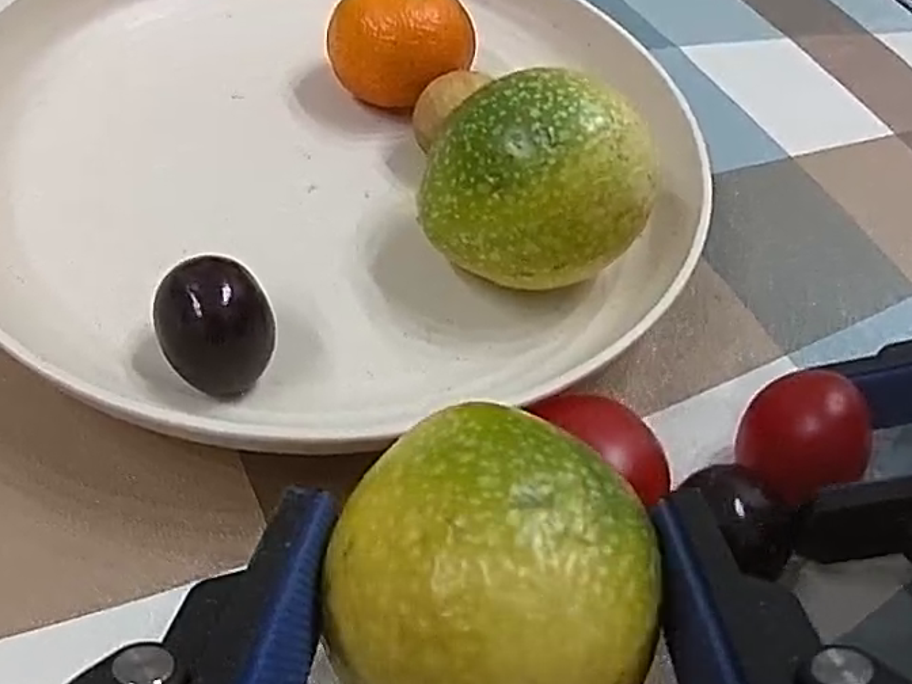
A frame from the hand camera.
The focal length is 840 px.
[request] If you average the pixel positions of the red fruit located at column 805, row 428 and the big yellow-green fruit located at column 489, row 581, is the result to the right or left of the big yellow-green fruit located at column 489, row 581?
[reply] Right
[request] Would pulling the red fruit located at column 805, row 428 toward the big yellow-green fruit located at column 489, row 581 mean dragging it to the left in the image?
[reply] Yes
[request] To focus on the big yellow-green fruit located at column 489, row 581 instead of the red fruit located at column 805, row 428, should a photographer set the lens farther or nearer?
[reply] Nearer
